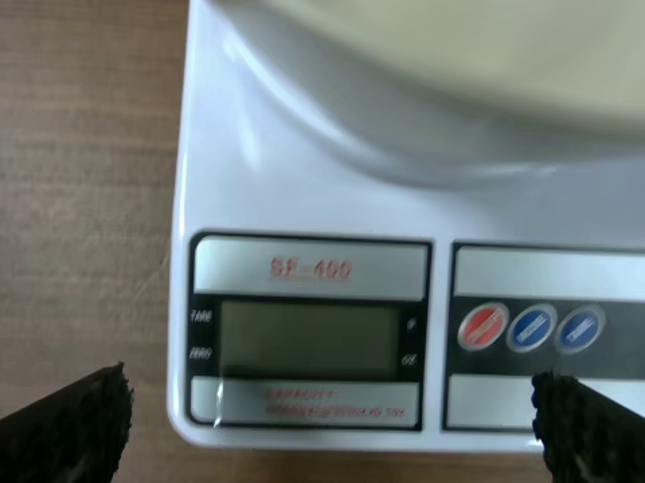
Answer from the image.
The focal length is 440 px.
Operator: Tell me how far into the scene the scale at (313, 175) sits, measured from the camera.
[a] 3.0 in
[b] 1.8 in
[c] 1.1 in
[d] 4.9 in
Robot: [d]
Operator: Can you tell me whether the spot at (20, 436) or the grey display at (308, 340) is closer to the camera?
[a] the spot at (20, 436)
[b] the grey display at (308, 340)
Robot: [a]
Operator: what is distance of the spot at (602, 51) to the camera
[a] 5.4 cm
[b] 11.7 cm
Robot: [b]
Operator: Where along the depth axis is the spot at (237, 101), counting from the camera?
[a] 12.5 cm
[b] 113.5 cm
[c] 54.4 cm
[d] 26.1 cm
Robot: [a]
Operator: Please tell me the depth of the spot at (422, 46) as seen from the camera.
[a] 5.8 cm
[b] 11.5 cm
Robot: [b]
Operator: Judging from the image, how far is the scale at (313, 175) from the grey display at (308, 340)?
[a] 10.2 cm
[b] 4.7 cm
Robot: [b]
